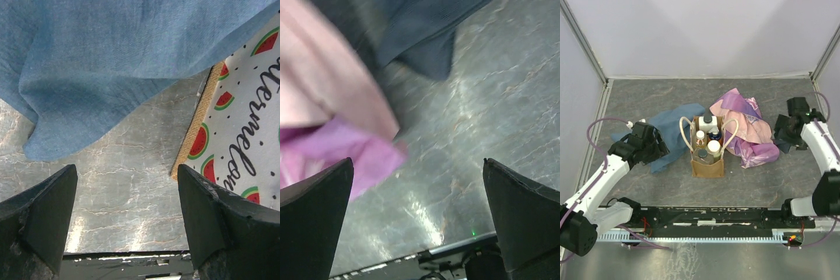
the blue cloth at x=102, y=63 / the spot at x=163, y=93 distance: 10 cm
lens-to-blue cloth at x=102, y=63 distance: 17 cm
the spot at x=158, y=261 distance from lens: 36 cm
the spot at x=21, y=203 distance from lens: 8 cm
